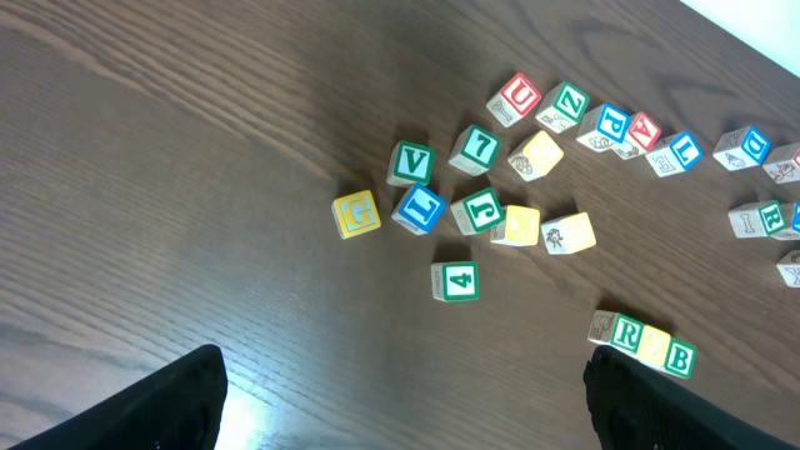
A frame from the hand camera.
For the shortest reach from an image edge to the block at pixel [538, 155], should the arm enter from the right or left edge?
right
If this photo were flipped left to right, which half would the block at pixel [538, 155] appear in, left or right?
left
